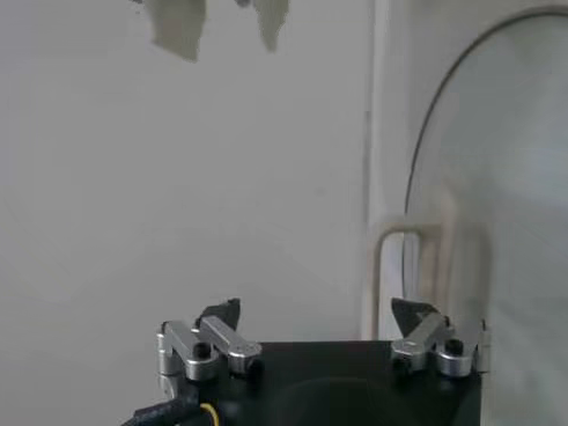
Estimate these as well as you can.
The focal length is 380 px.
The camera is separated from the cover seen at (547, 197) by 175 mm.
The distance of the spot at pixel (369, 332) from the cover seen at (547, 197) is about 444 mm.
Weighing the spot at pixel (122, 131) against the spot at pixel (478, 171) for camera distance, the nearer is the spot at pixel (478, 171).
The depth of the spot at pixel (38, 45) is 520 mm.
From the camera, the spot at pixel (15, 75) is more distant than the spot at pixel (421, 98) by 191 mm.
